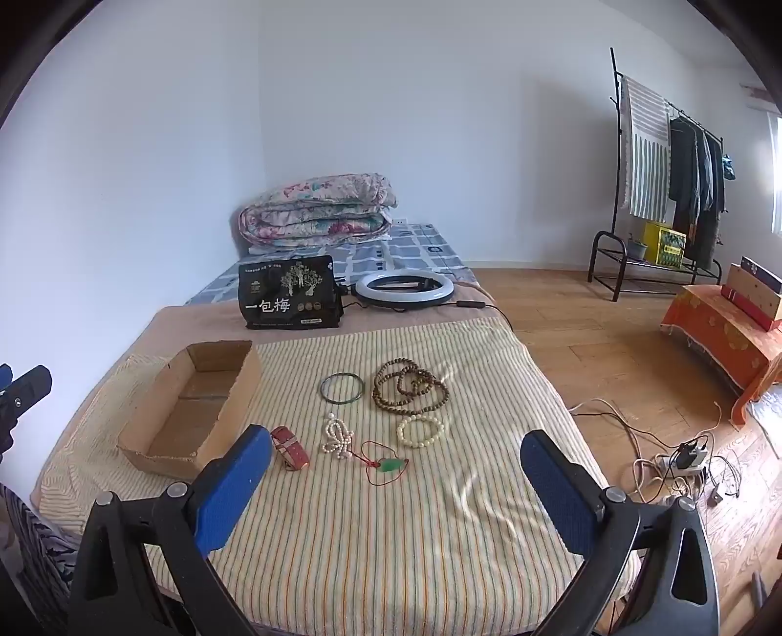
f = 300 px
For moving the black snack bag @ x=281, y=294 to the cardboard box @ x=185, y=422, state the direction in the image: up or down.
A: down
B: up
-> A
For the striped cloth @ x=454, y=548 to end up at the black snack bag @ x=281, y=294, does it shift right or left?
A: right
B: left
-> B
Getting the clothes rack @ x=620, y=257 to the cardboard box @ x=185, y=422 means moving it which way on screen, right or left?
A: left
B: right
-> A
